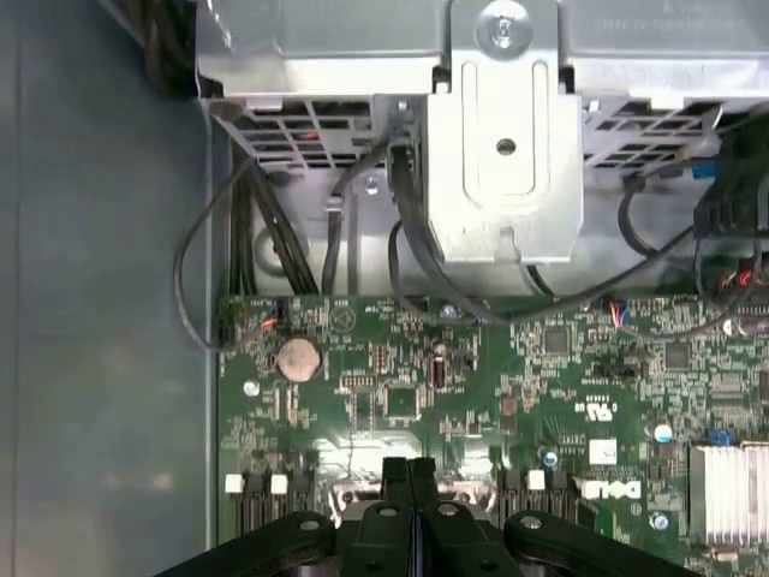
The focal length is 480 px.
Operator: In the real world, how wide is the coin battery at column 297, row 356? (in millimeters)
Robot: 20 mm
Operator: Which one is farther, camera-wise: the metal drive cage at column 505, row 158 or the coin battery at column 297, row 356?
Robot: The coin battery
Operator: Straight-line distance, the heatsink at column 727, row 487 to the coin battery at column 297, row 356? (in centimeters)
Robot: 21 cm
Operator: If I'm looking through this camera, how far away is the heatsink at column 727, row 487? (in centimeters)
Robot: 22 cm
